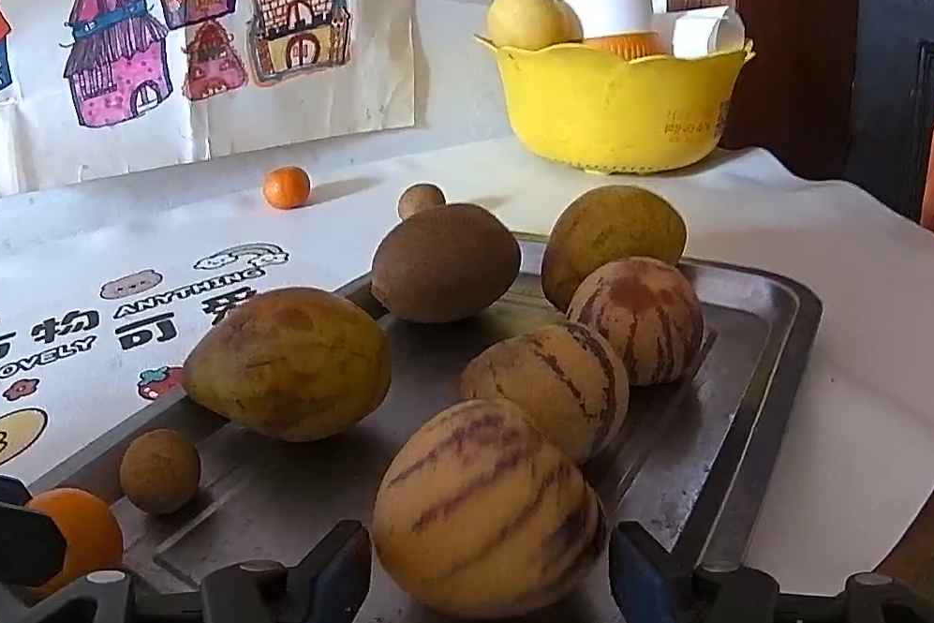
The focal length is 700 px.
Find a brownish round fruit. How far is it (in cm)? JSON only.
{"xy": [640, 304], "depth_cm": 23.6}
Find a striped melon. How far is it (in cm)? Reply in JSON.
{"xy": [489, 524], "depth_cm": 12.3}
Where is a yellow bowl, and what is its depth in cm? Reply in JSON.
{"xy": [587, 110], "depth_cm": 45.1}
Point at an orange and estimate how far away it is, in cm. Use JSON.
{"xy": [94, 536], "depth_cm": 16.5}
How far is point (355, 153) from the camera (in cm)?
54.3
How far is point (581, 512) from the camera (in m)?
0.130
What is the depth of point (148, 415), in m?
0.232
